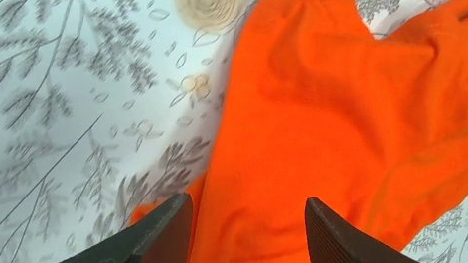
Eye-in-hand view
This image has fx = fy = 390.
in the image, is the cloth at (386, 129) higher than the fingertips Yep.
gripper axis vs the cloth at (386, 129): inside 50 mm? Nope
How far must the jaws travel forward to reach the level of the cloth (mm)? Measured along the approach axis, the fingertips are short of the cloth by 89 mm.
